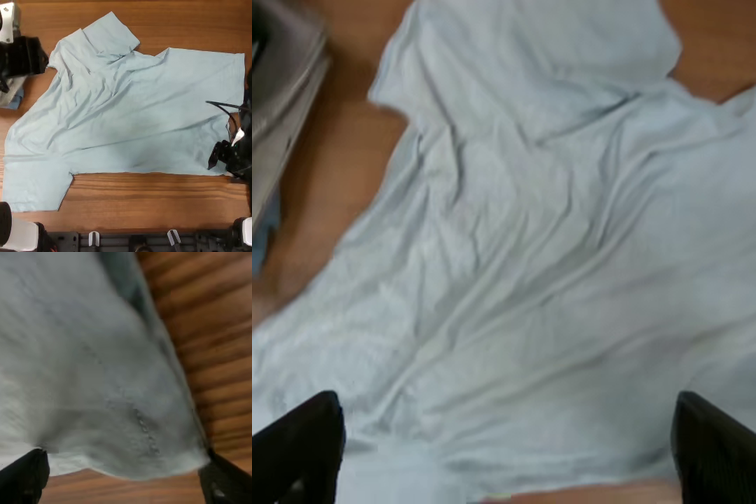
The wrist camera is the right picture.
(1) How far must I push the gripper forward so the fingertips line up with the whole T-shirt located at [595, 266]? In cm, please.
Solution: 30.3 cm
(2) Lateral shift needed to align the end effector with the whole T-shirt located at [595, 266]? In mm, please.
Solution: 78 mm right
